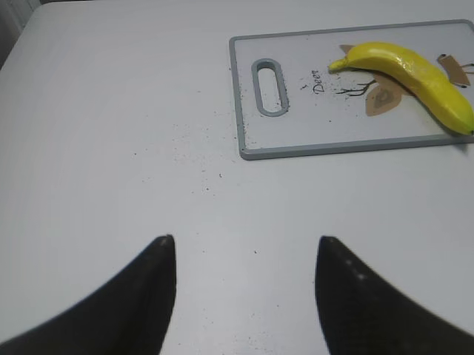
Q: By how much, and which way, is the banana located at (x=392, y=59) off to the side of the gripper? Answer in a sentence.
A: To line the gripper up with the banana located at (x=392, y=59), it needs to move 187 mm to the right.
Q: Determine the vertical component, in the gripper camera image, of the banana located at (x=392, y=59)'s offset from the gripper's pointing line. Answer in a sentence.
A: The gripper-frame vertical offset from the gripper line to the banana located at (x=392, y=59) comes out to 38 mm up.
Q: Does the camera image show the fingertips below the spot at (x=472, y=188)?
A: Yes.
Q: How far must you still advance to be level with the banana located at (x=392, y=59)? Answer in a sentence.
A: The remaining forward travel before the fingers are even with the banana located at (x=392, y=59) is 372 mm.
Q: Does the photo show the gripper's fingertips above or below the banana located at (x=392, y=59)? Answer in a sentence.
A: The gripper's fingertips appear below the banana located at (x=392, y=59) in the photo.
